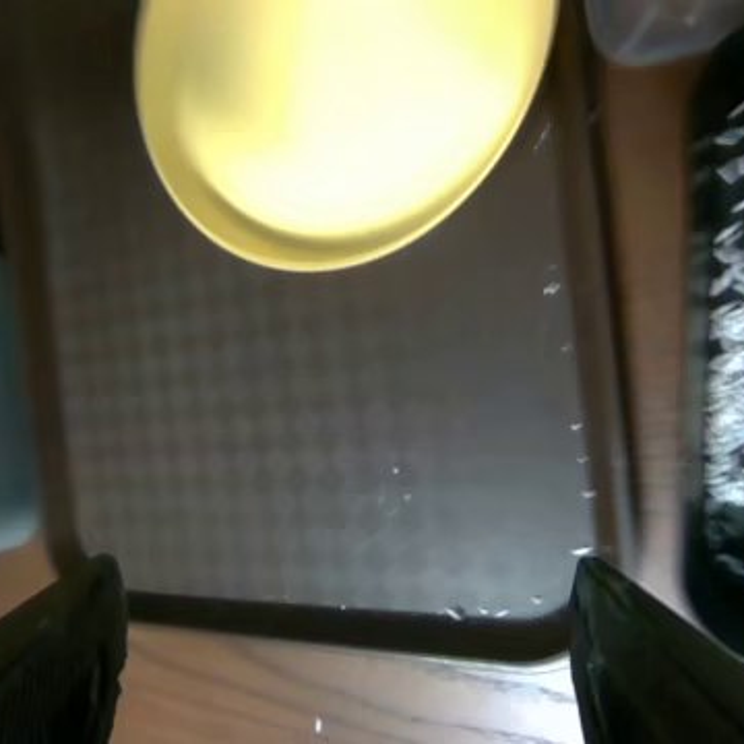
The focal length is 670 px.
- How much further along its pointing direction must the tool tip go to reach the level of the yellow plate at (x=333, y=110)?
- Approx. 233 mm.
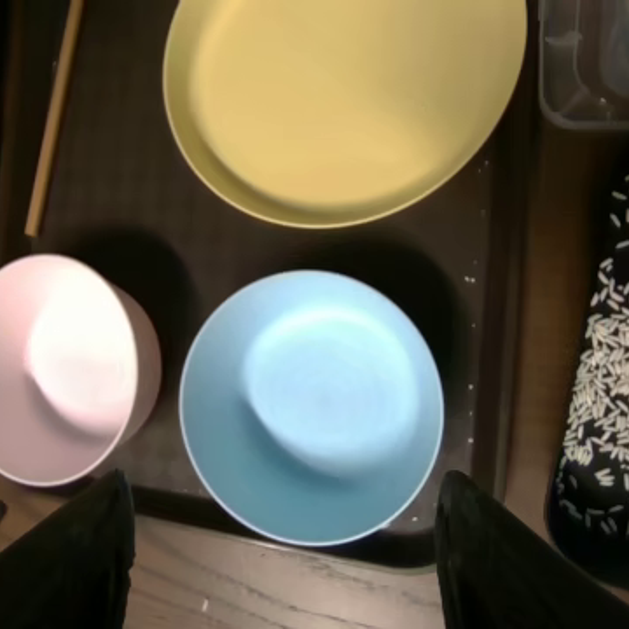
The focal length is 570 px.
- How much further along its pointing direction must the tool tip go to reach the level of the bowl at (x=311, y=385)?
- Approx. 180 mm.
